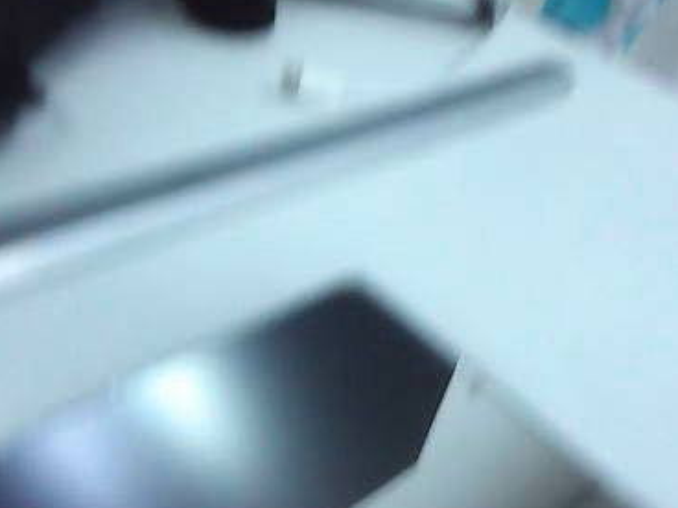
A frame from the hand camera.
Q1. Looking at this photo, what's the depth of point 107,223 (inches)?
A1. Maybe 9.3 inches.

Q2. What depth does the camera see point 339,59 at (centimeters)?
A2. I'd say 34.3 centimeters.

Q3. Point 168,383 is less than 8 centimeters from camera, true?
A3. nope

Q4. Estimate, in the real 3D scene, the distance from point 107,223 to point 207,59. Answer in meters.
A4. About 0.111 meters apart.

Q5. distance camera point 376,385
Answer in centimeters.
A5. Depth: 20.6 centimeters.

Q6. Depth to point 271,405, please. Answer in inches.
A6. Estimated at 7.7 inches.

